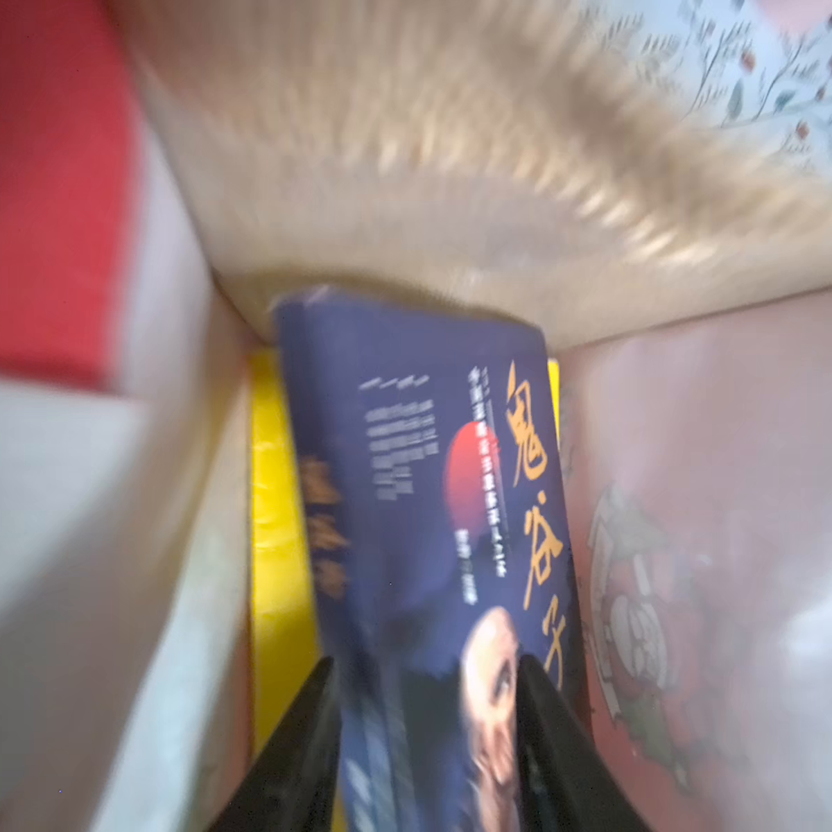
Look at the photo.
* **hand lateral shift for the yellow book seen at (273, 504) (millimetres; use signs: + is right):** -54
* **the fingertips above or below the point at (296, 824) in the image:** above
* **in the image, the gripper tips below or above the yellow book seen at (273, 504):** below
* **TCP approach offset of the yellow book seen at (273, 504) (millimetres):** 73
